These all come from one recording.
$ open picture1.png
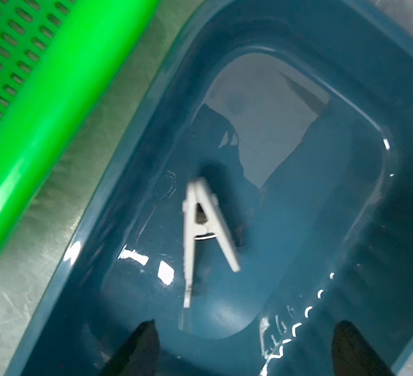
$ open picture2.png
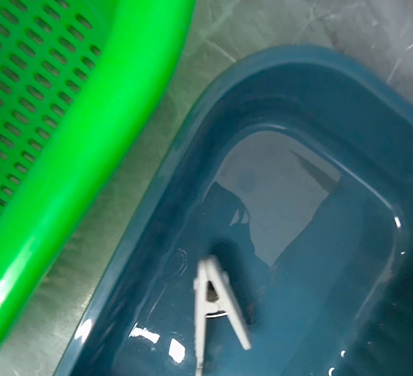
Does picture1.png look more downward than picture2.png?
yes
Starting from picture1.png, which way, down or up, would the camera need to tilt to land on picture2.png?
up
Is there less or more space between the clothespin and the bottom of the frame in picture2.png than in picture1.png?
less
